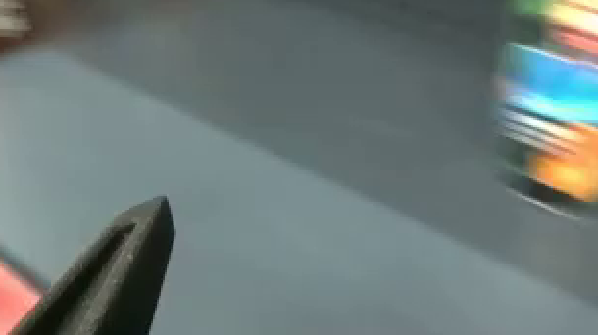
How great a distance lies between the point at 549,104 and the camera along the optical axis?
0.241 m

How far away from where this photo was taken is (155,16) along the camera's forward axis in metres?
0.401

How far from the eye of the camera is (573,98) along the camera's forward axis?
23.3cm

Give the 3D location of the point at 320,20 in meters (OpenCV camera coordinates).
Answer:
(0.014, -0.083, 0.379)

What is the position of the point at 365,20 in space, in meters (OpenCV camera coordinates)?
(0.039, -0.083, 0.374)

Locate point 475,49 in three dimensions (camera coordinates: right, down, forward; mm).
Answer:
(96, -63, 345)

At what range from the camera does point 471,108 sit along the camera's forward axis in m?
0.321

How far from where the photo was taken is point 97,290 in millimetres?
100

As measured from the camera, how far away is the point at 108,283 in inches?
3.93

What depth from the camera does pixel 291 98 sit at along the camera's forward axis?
0.336m

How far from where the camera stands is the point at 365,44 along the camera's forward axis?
358 mm

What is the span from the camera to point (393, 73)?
0.340 meters
